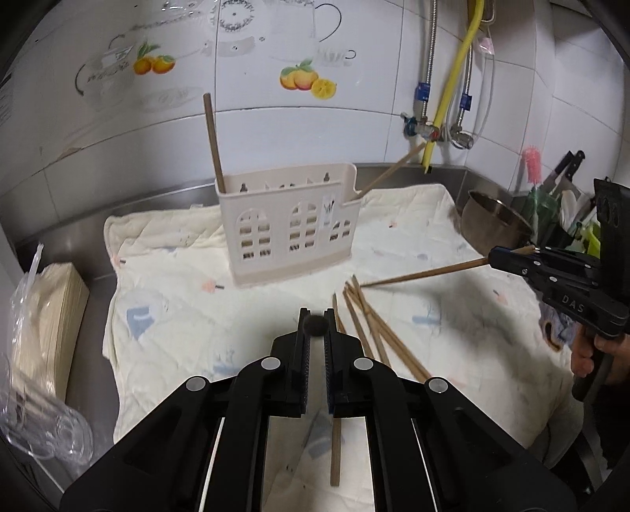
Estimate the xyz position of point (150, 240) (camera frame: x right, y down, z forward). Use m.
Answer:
(-0.260, -0.022, 0.313)

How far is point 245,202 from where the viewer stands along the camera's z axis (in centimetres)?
25.3

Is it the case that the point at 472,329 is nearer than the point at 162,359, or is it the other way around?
the point at 162,359

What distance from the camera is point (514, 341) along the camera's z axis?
26.5cm

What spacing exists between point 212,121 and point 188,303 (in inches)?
9.09

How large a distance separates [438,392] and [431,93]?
22.55 inches

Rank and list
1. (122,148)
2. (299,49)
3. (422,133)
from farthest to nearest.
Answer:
1. (422,133)
2. (299,49)
3. (122,148)

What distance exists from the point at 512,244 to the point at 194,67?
2.116 ft

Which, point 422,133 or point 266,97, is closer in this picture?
point 266,97

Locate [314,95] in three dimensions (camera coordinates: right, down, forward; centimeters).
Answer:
(-0.5, -26.3, 34.0)

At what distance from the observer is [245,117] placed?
321 millimetres

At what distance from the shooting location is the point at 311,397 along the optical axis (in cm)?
21.8

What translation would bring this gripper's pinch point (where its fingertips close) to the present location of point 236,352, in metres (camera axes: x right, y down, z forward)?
(-0.092, 0.076, 0.120)

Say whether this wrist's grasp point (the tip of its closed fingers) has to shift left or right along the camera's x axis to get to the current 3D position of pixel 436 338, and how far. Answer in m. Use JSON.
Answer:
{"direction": "right", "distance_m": 0.157}

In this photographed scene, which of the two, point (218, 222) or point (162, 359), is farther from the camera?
point (218, 222)

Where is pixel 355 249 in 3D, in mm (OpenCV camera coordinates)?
(65, -10, 421)

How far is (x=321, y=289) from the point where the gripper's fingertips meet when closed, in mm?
210

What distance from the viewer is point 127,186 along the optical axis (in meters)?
0.29

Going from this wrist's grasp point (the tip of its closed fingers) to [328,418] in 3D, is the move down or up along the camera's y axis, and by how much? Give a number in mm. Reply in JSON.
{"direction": "down", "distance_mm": 127}

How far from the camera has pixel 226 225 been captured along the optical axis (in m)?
0.27

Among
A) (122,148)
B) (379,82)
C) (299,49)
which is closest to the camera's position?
(122,148)

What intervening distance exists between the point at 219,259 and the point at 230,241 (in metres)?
0.10

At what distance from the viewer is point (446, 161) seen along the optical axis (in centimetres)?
55.8

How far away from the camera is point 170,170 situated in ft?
1.03

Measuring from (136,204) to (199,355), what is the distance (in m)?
0.25

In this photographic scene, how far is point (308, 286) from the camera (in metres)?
0.34

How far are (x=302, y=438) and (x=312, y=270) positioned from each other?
0.24 m
